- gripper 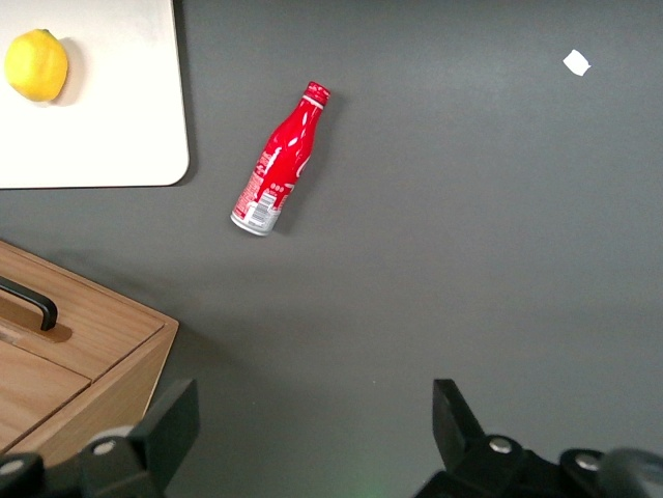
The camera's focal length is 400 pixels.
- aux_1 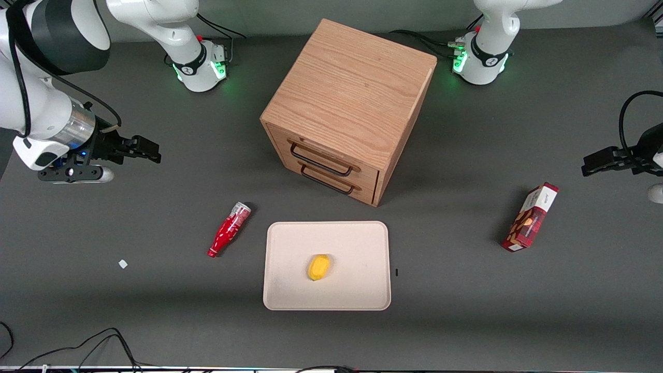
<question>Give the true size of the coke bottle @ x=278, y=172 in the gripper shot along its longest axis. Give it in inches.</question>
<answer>about 7.3 inches</answer>
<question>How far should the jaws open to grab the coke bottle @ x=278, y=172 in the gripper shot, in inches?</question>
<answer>about 2.0 inches</answer>
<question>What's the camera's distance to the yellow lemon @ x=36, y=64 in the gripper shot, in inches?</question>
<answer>about 17.7 inches</answer>
